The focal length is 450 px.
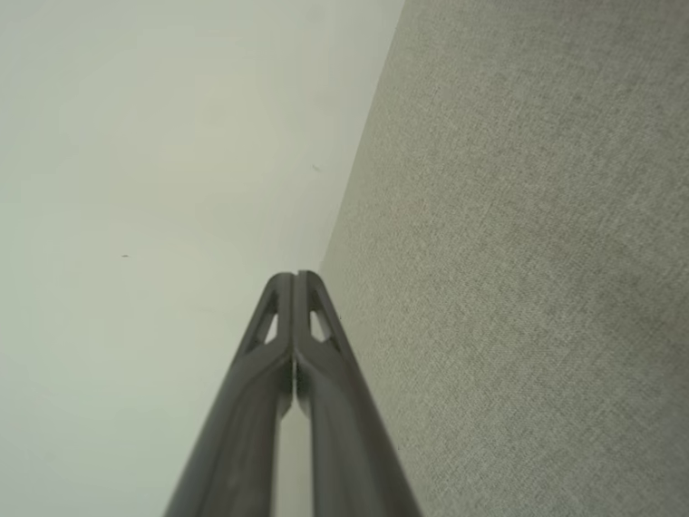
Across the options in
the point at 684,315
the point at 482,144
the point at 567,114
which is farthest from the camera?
the point at 482,144

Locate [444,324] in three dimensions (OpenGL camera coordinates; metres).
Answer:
(0.054, -0.035, -0.244)

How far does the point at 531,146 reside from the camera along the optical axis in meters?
0.20

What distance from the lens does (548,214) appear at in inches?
7.41

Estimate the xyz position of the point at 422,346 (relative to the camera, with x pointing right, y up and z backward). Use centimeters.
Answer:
(4.5, -5.1, -26.1)

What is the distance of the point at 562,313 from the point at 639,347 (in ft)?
0.10

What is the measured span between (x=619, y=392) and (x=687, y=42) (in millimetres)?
114

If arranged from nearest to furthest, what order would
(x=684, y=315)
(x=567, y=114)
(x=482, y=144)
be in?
1. (x=684, y=315)
2. (x=567, y=114)
3. (x=482, y=144)

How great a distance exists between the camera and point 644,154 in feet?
0.51

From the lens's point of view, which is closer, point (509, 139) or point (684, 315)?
point (684, 315)

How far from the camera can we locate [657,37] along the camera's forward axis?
156mm

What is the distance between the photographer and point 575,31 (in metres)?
0.19

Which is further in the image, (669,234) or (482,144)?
(482,144)

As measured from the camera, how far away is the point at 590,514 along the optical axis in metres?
0.15

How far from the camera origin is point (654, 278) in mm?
146

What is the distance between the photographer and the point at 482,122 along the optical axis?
24.5 cm

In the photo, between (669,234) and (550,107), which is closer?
(669,234)

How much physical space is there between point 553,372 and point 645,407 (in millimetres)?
35

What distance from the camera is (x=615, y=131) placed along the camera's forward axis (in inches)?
6.52

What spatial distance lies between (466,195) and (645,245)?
0.11 meters

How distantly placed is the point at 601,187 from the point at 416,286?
13.0 cm

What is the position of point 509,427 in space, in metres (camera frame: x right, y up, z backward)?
(0.069, -0.071, -0.189)

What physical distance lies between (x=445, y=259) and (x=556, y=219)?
78 mm
